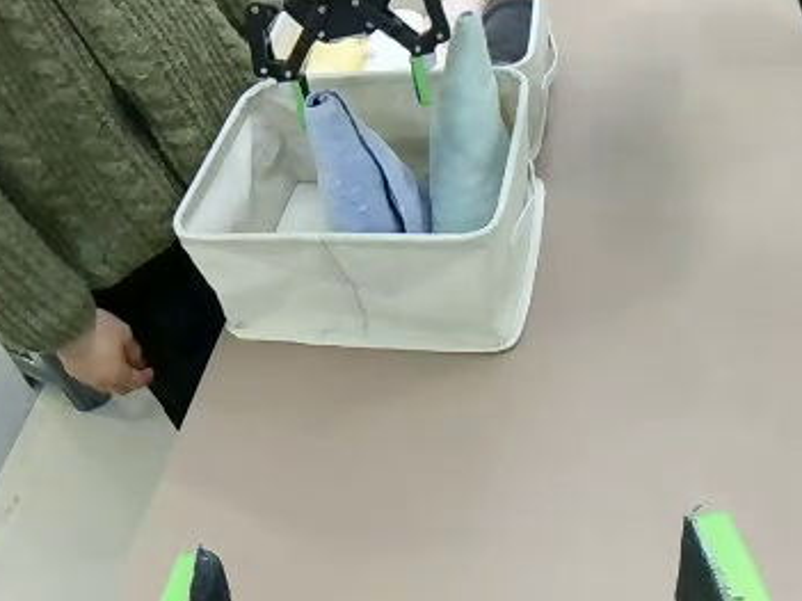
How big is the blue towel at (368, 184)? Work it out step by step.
Real span: about 10.2 cm
Opposite edges: (348, 105), (380, 232)
Apparent span = sqrt((380 - 348)^2 + (232 - 105)^2) = 131 px
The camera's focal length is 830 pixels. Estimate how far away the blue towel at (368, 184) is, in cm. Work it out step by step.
Depth = focal length * real span / apparent span = 830 * 10.2 / 131 = 64.6 cm
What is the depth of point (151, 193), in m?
0.842
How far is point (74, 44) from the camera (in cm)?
72.0
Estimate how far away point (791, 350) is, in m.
0.626
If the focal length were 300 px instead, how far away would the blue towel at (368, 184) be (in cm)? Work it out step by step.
Depth = focal length * real span / apparent span = 300 * 10.2 / 131 = 23.4 cm
